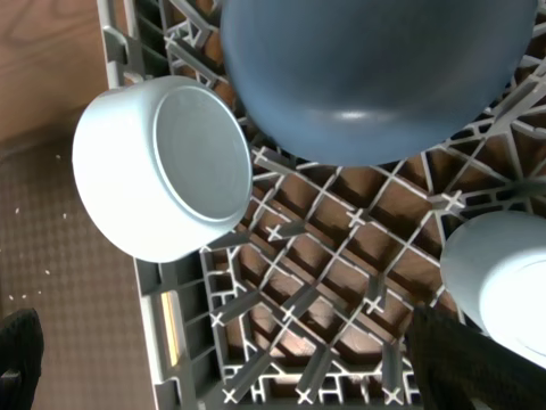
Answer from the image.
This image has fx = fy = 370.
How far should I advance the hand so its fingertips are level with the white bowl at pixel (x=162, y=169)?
about 10.1 cm
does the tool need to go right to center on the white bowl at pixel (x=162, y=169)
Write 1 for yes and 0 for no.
0
